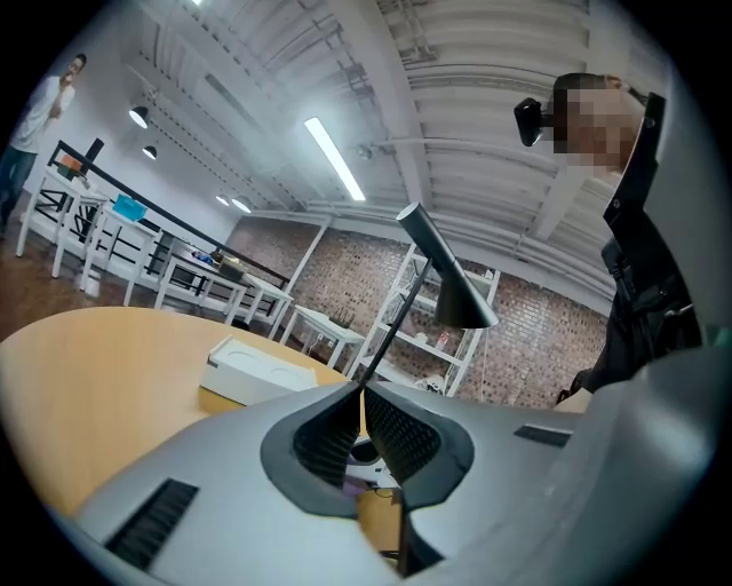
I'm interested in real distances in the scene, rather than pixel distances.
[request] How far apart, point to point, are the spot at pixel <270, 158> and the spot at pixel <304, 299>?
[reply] 2.78 m.
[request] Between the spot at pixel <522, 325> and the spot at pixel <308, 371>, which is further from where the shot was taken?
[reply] The spot at pixel <522, 325>.
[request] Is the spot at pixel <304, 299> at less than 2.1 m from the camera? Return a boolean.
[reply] False
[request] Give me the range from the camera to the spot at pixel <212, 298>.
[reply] 2.23 m.
